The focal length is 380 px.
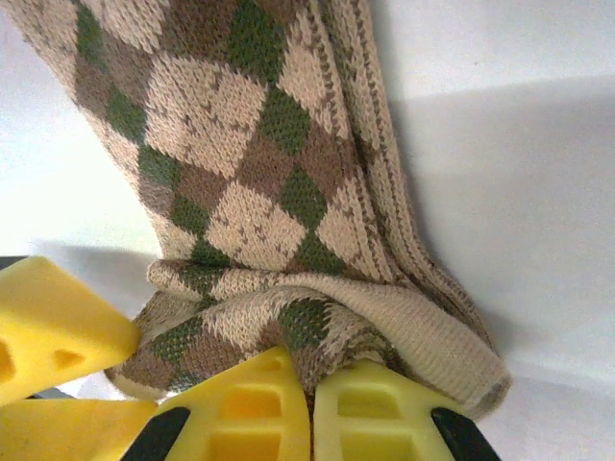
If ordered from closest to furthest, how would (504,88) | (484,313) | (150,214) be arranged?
(504,88) < (484,313) < (150,214)

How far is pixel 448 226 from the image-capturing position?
0.258 feet

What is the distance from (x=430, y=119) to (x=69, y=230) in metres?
0.148

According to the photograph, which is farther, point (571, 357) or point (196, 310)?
point (196, 310)

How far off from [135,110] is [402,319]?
76 millimetres

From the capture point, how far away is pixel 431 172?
0.074m

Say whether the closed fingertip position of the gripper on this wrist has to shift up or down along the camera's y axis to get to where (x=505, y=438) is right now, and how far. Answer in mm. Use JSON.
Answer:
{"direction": "down", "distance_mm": 23}

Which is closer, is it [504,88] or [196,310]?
[504,88]

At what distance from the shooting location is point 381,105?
69 millimetres

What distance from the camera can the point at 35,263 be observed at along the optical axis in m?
0.097

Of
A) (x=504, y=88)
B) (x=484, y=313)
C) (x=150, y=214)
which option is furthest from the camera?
(x=150, y=214)

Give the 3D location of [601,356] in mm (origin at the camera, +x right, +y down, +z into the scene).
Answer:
(61, 26, 78)

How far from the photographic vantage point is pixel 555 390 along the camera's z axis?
8.7 cm

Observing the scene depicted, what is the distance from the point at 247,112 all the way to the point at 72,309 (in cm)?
6.5

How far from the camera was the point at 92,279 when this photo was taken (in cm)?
16.6

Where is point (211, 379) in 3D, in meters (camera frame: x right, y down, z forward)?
(-0.018, 0.029, 0.073)

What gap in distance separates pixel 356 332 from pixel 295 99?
0.152 ft

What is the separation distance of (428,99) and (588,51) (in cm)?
2.4

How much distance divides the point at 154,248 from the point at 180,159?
5.3 centimetres

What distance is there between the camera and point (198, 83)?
7.8 centimetres

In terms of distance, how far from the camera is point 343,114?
0.227 ft

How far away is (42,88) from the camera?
11.5 centimetres

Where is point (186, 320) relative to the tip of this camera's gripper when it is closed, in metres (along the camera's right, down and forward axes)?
(-0.032, -0.010, 0.003)

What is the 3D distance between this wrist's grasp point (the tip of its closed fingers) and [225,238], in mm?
39

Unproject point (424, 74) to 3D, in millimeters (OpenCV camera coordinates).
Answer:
(21, -28, 66)

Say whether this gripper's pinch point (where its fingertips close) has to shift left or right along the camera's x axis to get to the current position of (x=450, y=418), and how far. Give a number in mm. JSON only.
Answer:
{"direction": "right", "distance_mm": 22}

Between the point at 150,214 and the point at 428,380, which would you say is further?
the point at 150,214
